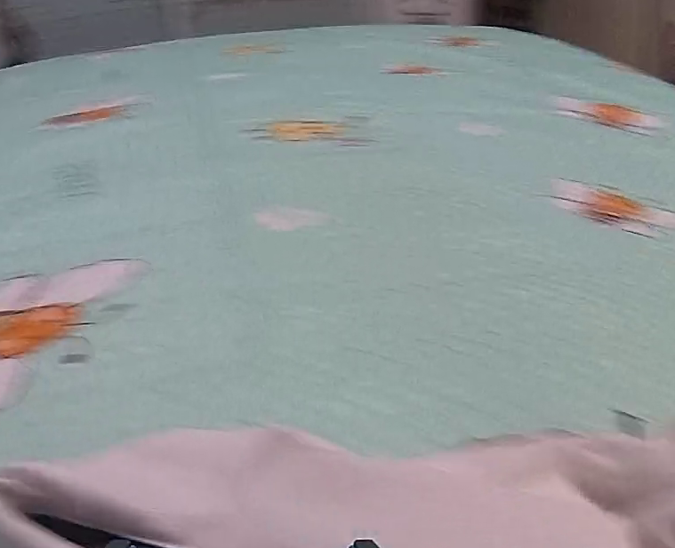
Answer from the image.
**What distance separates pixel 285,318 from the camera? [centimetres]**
I'd estimate 40.7 centimetres.

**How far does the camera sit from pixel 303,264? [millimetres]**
Estimated at 471 millimetres.

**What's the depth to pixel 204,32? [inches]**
It's about 87.2 inches away.

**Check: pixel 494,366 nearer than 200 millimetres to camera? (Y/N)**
N

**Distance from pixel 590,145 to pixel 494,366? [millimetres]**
~503 millimetres

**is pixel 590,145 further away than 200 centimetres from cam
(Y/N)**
N

